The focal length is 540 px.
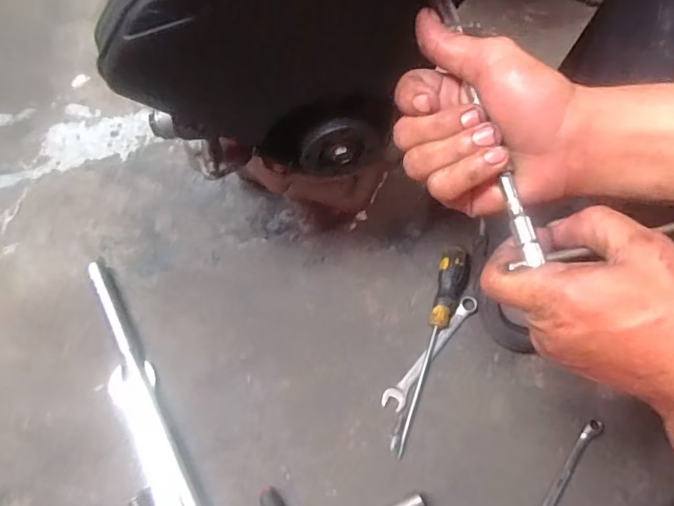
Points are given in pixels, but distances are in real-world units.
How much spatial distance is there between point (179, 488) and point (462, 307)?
0.367 meters

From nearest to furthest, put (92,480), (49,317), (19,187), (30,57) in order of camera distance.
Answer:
(92,480), (49,317), (19,187), (30,57)

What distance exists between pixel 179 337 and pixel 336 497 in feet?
0.794

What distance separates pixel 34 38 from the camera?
0.832m

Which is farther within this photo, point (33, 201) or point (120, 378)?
point (33, 201)

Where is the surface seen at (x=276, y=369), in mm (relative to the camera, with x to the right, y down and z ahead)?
(-68, 131, 607)

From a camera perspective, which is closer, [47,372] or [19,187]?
[47,372]

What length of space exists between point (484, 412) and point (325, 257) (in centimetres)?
25.8

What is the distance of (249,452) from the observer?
57.0 cm

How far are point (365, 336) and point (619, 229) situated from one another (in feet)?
1.277

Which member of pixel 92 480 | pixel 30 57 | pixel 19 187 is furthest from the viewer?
pixel 30 57

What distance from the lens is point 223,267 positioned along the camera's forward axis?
0.650 m

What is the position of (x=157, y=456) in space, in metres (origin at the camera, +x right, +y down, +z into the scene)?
(-0.189, 0.213, 0.567)

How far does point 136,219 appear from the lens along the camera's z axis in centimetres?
67.9

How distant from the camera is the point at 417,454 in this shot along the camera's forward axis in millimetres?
570

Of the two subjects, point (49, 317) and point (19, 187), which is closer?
point (49, 317)

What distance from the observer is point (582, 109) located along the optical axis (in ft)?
0.941

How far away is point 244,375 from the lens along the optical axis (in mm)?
599

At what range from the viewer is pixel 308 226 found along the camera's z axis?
684mm

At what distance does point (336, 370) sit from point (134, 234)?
0.302 m

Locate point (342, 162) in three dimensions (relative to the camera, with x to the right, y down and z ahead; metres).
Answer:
(0.005, -0.082, 0.486)

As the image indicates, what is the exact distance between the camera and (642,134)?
279 millimetres

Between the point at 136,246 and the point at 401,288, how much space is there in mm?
329
